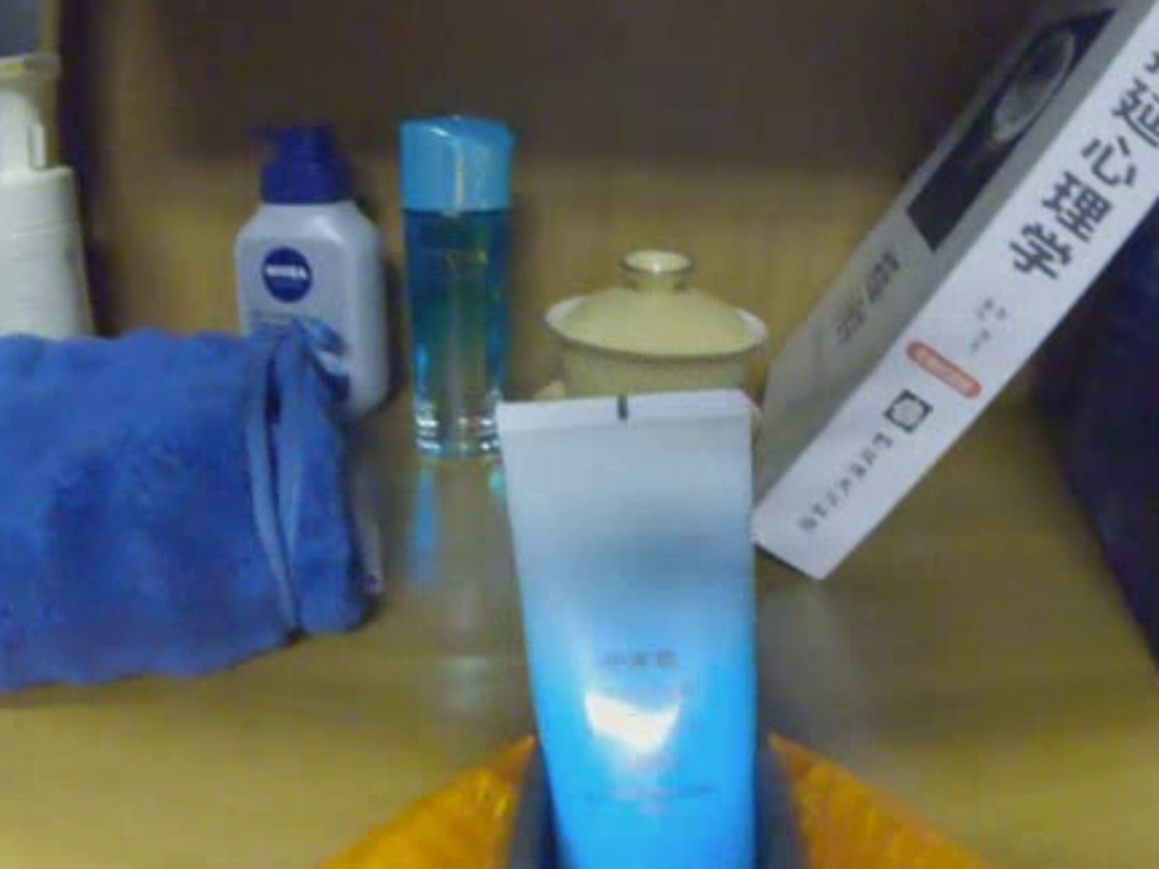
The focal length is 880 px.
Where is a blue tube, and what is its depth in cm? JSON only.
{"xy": [637, 682], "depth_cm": 11.9}
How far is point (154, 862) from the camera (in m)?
0.140
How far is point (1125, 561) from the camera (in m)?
0.267
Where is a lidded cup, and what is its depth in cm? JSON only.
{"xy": [655, 333], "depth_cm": 30.3}
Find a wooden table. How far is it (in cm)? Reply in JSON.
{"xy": [46, 789], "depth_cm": 15.1}
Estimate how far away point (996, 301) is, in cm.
22.2
